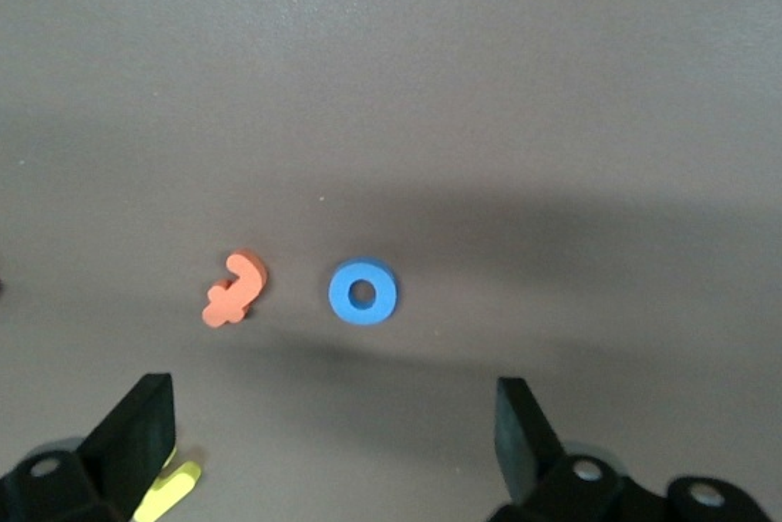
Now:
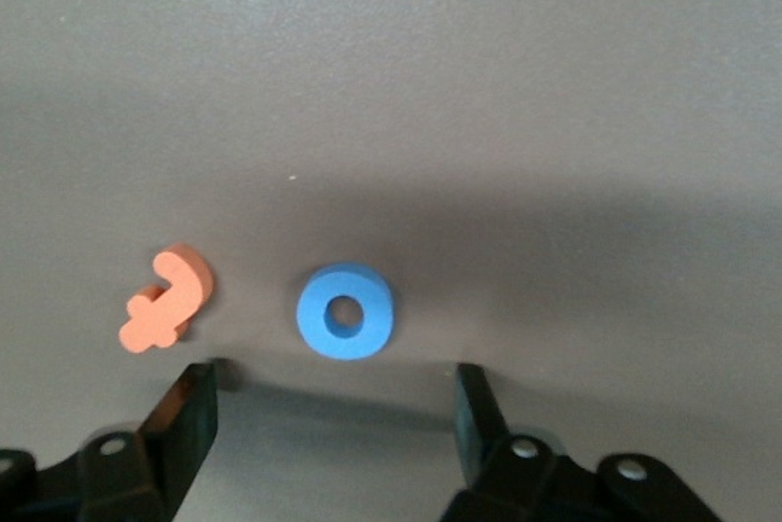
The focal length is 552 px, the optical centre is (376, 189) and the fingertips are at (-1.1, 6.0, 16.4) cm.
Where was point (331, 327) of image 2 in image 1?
[353, 302]
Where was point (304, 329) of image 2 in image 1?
[334, 304]
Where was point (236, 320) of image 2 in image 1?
[285, 301]
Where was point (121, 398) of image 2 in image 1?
[204, 361]
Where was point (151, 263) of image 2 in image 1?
[224, 263]
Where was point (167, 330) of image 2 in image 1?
[236, 310]
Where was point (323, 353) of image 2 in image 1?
[348, 321]
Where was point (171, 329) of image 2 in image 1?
[239, 309]
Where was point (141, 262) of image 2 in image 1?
[215, 262]
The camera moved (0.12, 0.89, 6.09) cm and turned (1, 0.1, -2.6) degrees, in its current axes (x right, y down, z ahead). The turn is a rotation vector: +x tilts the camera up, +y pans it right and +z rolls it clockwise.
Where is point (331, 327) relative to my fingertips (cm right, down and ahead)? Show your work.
In image 1: (353, 302)
Lens distortion: small
Without the rotation = (353, 302) rotated by (-1, -0.1, 2.6) degrees = (347, 311)
Shift in x = 347 - 331 = 16 px
Pixels from centre = 347 - 376 = -29 px
Depth = (focal length * move right - pixels from centre * move ahead) / shift = (552 * 0.12 - (-29) * 6.09) / 16 = (66.24 - (-176.61)) / 16 = 242.85 / 16 = 15.2 cm
Right of the camera = (x - centre x) * depth / focal length = (331 - 376) * 15.2 / 552 = -1.2 cm
Down from the camera = (y - centre y) * depth / focal length = (327 - 189) * 15.2 / 552 = 3.8 cm
Offset = (right, down, depth) - fingertips = (-1.2, 3.8, 15.2) - (-1.1, 6.0, 16.4) = (-0.1, -2.2, -1.2) cm
Is that point where the fingertips would close? no
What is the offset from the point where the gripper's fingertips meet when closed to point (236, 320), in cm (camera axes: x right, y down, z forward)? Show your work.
In image 1: (285, 301)
Lens distortion: small
Without the rotation = (285, 301) rotated by (-1, -0.1, 2.6) degrees = (278, 307)
Shift in x = 278 - 236 = 42 px
Pixels from centre = 278 - 376 = -98 px
Depth = (focal length * move right - pixels from centre * move ahead) / shift = (552 * 0.12 - (-98) * 6.09) / 42 = (66.24 - (-596.82)) / 42 = 663.06 / 42 = 15.8 cm
Right of the camera = (x - centre x) * depth / focal length = (236 - 376) * 15.8 / 552 = -4.0 cm
Down from the camera = (y - centre y) * depth / focal length = (320 - 189) * 15.8 / 552 = 3.7 cm
Offset = (right, down, depth) - fingertips = (-4.0, 3.7, 15.8) - (-1.1, 6.0, 16.4) = (-2.9, -2.3, -0.6) cm
Is that point where the fingertips would close? no
